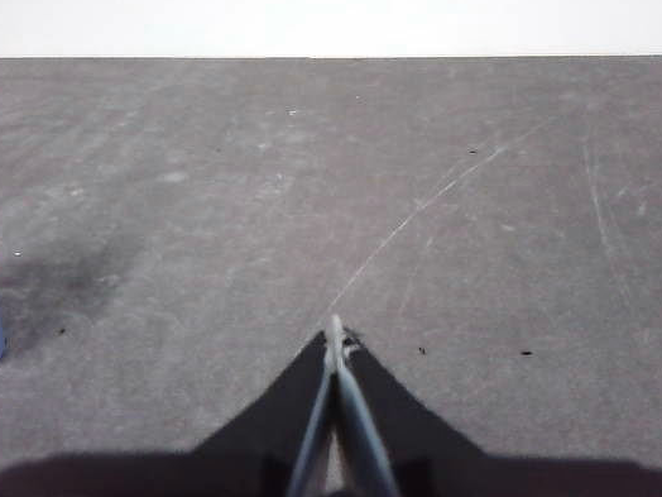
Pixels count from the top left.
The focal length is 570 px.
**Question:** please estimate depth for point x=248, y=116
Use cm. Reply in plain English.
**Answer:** The distance from the camera to point x=248, y=116 is 56.1 centimetres.

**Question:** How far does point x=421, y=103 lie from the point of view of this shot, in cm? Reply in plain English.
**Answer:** Point x=421, y=103 sits 57.8 centimetres from the camera.

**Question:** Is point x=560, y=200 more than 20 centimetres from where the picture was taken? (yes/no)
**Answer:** yes

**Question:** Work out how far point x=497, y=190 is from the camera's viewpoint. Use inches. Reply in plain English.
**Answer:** Point x=497, y=190 has a depth from the camera of 16.8 inches.

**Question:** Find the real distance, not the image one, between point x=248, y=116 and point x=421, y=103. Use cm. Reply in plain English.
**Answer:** Point x=421, y=103 lies at a distance from point x=248, y=116 of about 17.6 centimetres.

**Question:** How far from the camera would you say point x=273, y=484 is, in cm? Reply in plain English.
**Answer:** In camera coordinates, point x=273, y=484 has a depth of 6.4 centimetres.

